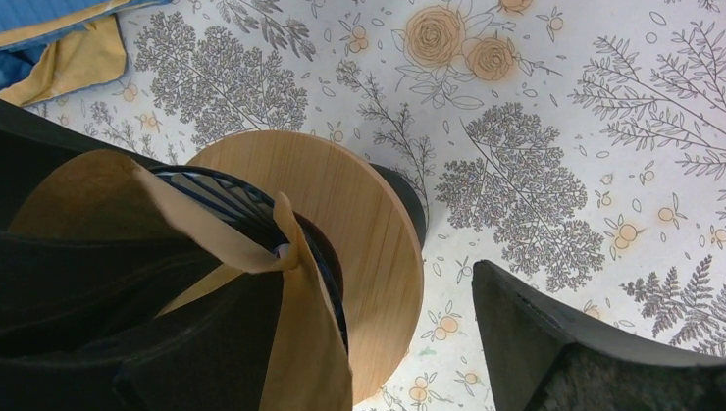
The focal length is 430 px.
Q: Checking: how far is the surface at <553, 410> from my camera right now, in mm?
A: 75 millimetres
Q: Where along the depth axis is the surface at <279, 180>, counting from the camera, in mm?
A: 165 millimetres
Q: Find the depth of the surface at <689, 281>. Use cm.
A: 25.6 centimetres
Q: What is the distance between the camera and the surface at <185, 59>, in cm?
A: 33.3 centimetres
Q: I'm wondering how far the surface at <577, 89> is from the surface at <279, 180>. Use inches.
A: 8.0 inches
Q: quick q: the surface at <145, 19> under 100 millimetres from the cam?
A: No
